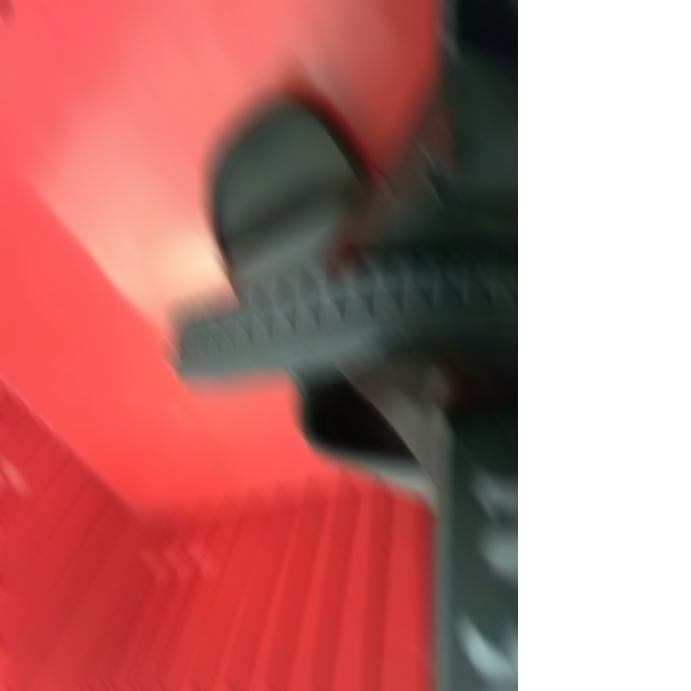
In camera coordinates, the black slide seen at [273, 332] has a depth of 9.4 cm.
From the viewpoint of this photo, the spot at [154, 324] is 36.5 cm away.
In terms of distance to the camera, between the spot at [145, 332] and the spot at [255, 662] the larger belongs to the spot at [145, 332].
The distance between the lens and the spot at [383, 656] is 26.8 cm.
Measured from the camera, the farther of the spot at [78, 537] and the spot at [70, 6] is the spot at [78, 537].
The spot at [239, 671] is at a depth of 31.6 cm.
